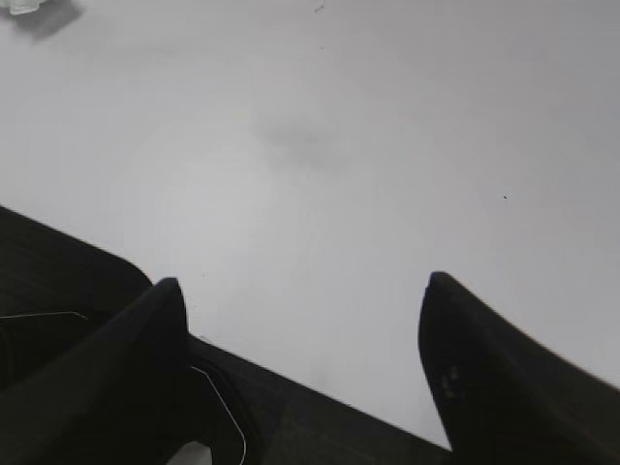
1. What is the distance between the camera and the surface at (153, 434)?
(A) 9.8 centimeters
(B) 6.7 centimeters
A
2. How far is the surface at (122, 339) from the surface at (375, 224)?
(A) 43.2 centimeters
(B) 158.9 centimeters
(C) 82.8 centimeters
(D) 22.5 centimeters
D
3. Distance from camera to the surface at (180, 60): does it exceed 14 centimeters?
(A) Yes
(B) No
A
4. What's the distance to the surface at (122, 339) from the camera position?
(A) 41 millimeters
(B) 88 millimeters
B
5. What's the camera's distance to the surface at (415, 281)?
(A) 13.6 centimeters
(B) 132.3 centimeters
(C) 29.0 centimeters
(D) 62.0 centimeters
C
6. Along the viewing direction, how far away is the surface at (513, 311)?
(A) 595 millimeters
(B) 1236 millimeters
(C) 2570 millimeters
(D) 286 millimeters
D
